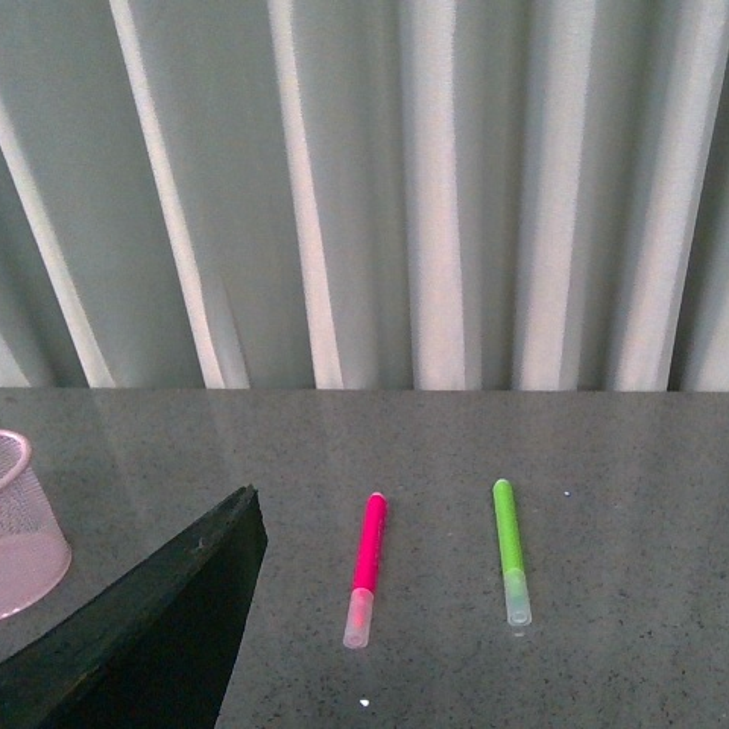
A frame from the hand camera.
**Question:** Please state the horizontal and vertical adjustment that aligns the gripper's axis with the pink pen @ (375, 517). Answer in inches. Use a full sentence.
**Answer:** To line the gripper up with the pink pen @ (375, 517) in its own frame, it should move 2.7 inches left and 10.5 inches down.

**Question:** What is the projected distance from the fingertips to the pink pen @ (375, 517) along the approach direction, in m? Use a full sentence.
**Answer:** Along the gripper's pointing direction, the pink pen @ (375, 517) lies ahead of the fingertips by 0.278 meters.

